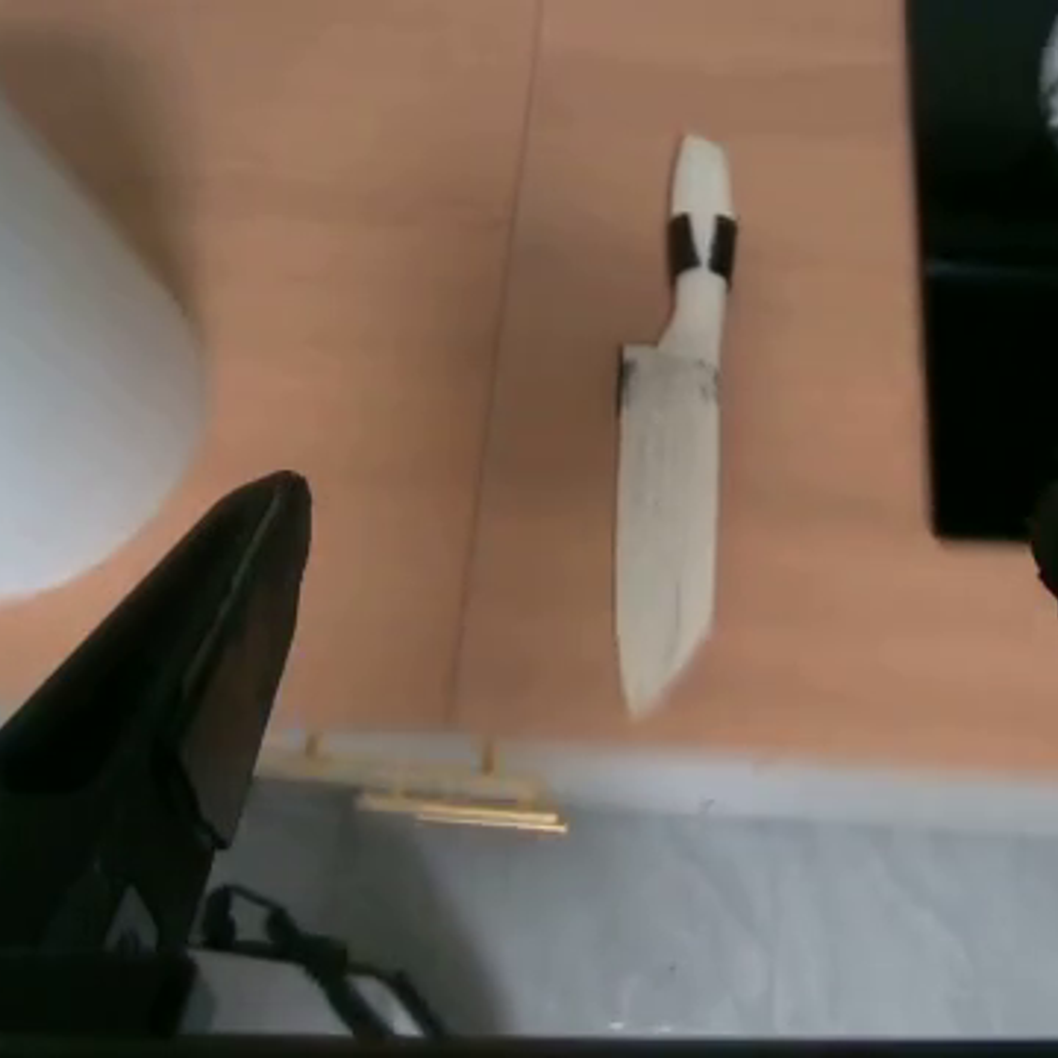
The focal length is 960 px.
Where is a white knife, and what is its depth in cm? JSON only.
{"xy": [674, 368], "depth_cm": 43.0}
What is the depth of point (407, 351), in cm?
45.0
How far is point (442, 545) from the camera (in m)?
0.416
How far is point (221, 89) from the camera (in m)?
0.505
